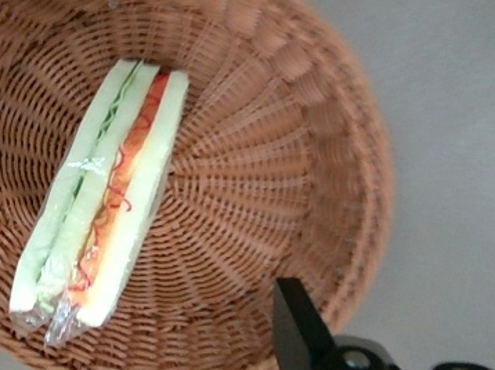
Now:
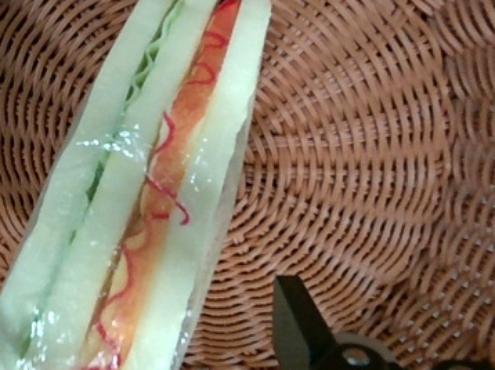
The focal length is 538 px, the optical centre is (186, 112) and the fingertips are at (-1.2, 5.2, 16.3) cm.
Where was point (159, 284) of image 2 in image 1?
[113, 243]
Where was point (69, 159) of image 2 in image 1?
[63, 173]
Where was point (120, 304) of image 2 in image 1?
[91, 253]
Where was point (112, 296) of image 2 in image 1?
[87, 249]
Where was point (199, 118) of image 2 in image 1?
[139, 149]
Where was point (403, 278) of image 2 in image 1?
[287, 253]
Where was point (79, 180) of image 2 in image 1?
[69, 185]
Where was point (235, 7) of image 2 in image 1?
[166, 80]
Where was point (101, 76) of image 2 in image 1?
[84, 122]
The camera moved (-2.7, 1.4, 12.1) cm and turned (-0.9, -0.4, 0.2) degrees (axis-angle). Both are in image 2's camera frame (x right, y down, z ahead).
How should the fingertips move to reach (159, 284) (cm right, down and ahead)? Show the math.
Match in image 1: (113, 243)
Lens distortion: small
Corrected for the turn = (113, 243) rotated by (0.9, 0.4, -0.2) degrees = (118, 234)
Shift in y = 234 − 284 = -50 px
Pixels from centre = 234 − 112 = 122 px
Depth = (focal length × move down − pixels from centre × move ahead) ÷ shift = (538 × 1.4 − 122 × 12.1) ÷ (-50) = (753.2 − 1476.2) ÷ (-50) = -723 ÷ (-50) = 14.5 cm
Right of the camera = (x − centre x) × depth ÷ focal length = (159 − 186) × 14.5 ÷ 538 = -0.7 cm
Down from the camera = (y − centre y) × depth ÷ focal length = (284 − 112) × 14.5 ÷ 538 = 4.6 cm
Offset = (right, down, depth) − fingertips = (-0.7, 4.6, 14.5) − (-1.2, 5.2, 16.3) = (0.5, -0.6, -1.8) cm
If I closed now, would that point be between the fingertips? yes
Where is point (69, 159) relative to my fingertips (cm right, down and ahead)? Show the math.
Match in image 1: (63, 173)
Lens distortion: small
Corrected for the turn = (63, 173) rotated by (0.9, 0.4, -0.2) degrees = (67, 165)
Shift in y = 165 − 159 = 6 px, too small to triangulate
Depth ≈ 16.6 cm
Right of the camera = (x − centre x) × depth ÷ focal length = (69 − 186) × 16.6 ÷ 538 = -3.6 cm
Down from the camera = (y − centre y) × depth ÷ focal length = (159 − 112) × 16.6 ÷ 538 = 1.5 cm
Offset = (right, down, depth) − fingertips = (-3.6, 1.5, 16.6) − (-1.2, 5.2, 16.3) = (-2.4, -3.7, 0.3) cm
If I closed now, would that point be between the fingertips? no
